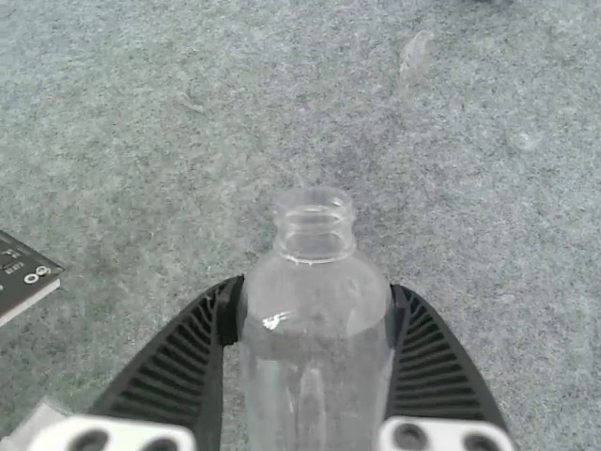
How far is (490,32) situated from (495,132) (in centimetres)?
9.6

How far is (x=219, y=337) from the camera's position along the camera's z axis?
112 mm

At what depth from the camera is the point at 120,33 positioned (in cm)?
34.2

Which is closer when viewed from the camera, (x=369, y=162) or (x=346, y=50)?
(x=369, y=162)

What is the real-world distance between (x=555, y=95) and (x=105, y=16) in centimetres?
36.1

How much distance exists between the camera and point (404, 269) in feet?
0.870

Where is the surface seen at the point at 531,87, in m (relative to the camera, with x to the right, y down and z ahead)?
(0.166, -0.103, 0.317)

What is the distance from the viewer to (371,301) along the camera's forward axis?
0.398 feet

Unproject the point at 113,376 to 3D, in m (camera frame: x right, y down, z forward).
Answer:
(-0.112, 0.085, 0.241)

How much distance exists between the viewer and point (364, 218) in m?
0.278

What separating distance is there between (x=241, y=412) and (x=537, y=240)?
0.684ft

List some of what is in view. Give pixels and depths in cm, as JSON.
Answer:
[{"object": "open bottle", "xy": [315, 324], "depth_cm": 11.8}]

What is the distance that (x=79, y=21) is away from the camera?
0.349 metres

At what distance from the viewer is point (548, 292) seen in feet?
0.848

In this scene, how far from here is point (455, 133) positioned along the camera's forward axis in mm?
302

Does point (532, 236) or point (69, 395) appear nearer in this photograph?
point (69, 395)

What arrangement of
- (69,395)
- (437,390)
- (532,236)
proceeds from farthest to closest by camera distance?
(532,236), (69,395), (437,390)
